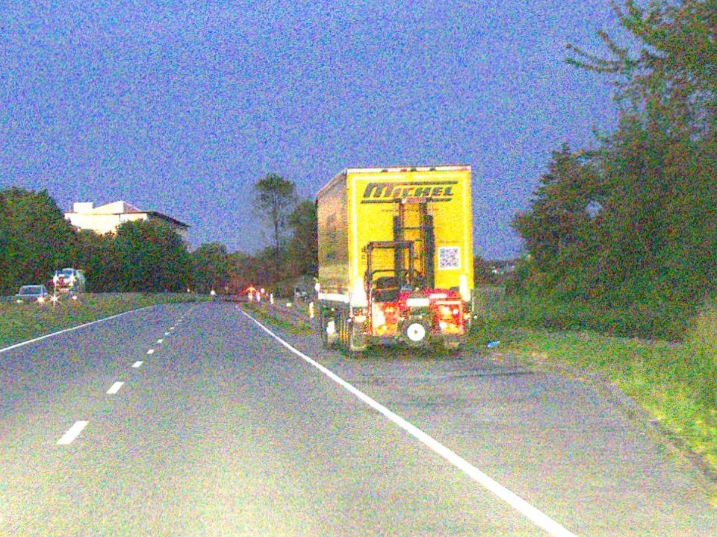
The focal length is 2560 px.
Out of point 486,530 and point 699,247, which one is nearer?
point 486,530

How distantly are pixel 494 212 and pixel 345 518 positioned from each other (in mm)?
36063

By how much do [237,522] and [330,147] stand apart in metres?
36.4

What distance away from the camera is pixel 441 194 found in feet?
174

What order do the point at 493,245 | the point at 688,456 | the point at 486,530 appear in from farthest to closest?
the point at 493,245
the point at 688,456
the point at 486,530

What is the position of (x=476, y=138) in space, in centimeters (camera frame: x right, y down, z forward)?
(243, -266, 5291)

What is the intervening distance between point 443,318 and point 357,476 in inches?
1238

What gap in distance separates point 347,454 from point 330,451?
1.80ft

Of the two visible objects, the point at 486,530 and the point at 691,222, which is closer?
the point at 486,530

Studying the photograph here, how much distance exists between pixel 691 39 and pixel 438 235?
6.98 metres

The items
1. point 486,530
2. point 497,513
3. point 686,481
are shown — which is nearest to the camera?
point 486,530

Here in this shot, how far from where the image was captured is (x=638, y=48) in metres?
55.9

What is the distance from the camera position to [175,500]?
1836 cm

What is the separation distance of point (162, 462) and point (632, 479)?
431 cm

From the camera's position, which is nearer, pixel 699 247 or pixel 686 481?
pixel 686 481

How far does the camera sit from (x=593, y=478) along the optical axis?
2011 centimetres

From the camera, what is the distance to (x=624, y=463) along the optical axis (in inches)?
861

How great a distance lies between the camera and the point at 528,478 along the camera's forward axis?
2029 cm

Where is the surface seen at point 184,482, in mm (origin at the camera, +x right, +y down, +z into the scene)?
(-1358, 1659, 19873)

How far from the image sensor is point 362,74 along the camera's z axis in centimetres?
5276

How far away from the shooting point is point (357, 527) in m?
16.3

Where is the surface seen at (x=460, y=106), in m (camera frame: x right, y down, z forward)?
(2.10, -3.33, 53.01)

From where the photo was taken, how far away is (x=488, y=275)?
174 feet
